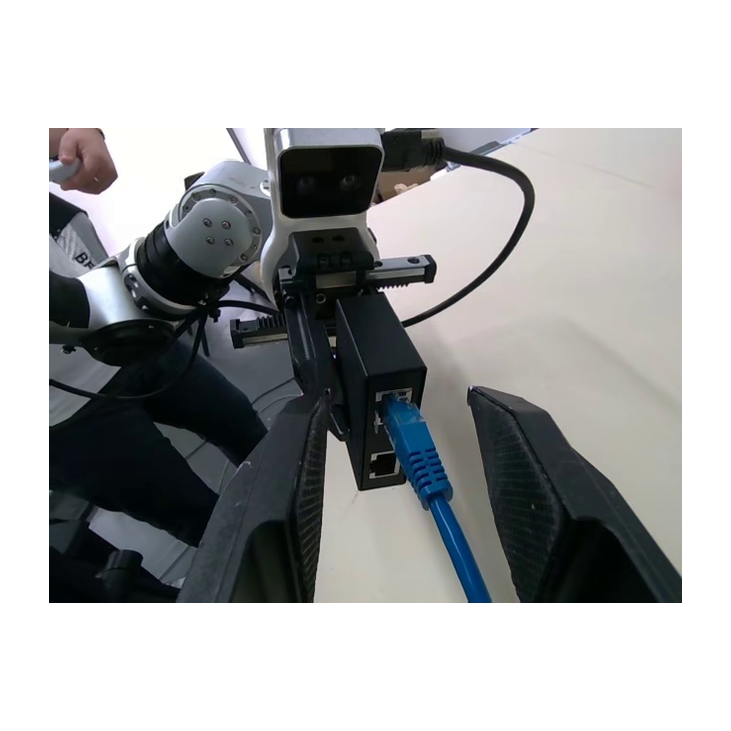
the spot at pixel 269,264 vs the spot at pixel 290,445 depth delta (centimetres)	12.2
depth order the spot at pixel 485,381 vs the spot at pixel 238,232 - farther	spot at pixel 485,381
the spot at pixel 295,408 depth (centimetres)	8.2
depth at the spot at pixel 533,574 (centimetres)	6.6
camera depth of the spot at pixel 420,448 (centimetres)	11.0
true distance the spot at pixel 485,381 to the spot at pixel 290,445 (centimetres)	23.0
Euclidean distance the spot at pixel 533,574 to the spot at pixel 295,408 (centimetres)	5.3
